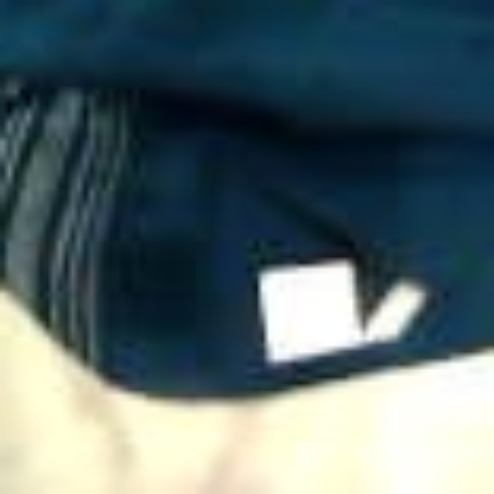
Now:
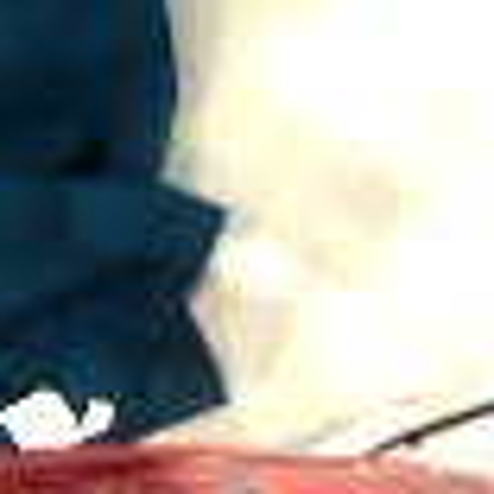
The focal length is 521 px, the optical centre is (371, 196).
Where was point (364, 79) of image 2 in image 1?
out of view
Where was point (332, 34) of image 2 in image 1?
out of view
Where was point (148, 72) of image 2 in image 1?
out of view
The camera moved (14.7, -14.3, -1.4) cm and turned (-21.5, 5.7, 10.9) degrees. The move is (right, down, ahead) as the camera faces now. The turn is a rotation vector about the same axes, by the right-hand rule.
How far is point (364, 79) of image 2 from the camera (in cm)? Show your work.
In image 1: out of view, so can't triangulate
Depth ≈ 26.6 cm
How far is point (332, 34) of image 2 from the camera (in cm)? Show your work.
In image 1: out of view, so can't triangulate
Depth ≈ 26.0 cm
